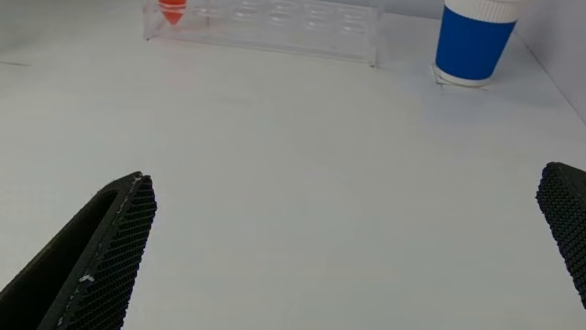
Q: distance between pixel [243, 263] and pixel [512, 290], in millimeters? 156 millimetres
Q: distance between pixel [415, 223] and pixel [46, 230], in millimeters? 223 millimetres
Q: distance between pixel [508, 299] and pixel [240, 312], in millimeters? 151 millimetres
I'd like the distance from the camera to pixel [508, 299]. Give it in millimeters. The depth is 280 millimetres.
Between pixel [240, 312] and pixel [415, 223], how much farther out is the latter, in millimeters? Looks like 70 millimetres.
